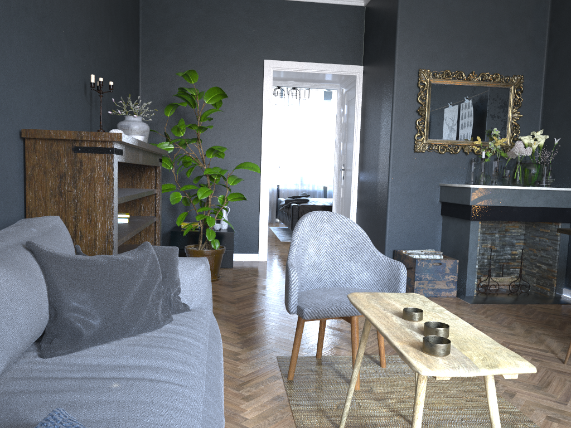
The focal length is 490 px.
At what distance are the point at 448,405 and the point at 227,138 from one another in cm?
406

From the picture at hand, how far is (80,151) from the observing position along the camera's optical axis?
2360 mm

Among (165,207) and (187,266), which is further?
(165,207)

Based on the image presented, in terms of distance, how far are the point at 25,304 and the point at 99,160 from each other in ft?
3.65

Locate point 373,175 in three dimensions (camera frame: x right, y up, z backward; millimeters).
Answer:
(923, 487, -5162)

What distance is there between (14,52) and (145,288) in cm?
133

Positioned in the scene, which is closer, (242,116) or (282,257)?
(242,116)

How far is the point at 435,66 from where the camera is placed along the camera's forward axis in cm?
464

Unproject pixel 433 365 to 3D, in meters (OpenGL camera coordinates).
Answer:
(0.36, -0.35, -1.22)

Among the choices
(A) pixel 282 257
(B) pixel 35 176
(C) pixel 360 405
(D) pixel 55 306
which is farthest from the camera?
(A) pixel 282 257

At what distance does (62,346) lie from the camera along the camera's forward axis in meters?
1.51

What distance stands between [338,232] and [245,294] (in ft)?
5.44

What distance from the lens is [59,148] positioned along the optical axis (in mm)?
2350

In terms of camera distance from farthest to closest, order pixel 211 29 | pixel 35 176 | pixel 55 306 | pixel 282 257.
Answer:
1. pixel 282 257
2. pixel 211 29
3. pixel 35 176
4. pixel 55 306

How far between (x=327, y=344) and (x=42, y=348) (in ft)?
5.84

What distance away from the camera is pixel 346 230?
8.76ft

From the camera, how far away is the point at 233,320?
3.38 m

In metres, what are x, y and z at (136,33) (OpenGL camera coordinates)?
(-1.57, 2.00, -5.23)

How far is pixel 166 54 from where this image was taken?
542 cm

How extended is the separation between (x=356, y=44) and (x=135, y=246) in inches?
134

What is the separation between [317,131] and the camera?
1022cm

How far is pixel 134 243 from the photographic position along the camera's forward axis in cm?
421

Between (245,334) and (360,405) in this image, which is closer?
(360,405)
